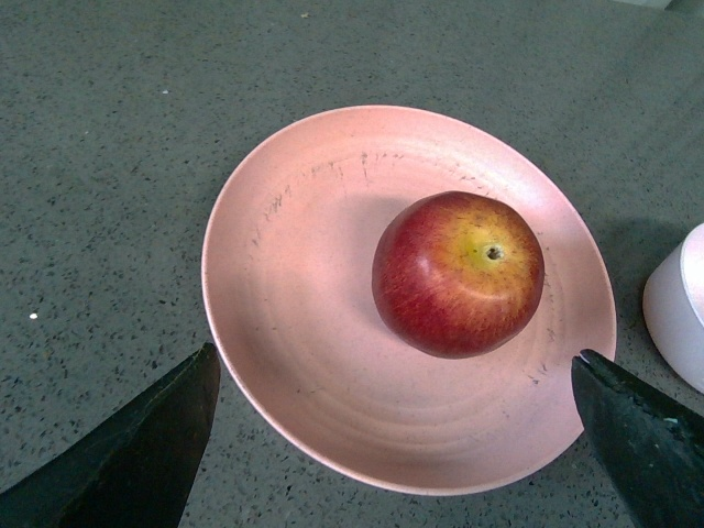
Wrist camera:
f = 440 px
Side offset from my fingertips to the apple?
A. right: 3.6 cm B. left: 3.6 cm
A
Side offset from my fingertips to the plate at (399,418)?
Right: 1.5 cm
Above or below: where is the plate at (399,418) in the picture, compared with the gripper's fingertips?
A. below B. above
A
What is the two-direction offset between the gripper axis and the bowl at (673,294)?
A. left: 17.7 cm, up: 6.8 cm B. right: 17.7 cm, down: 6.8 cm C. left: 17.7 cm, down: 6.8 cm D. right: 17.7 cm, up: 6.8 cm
B
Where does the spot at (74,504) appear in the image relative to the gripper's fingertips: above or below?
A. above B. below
B
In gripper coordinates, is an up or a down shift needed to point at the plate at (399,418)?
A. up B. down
B
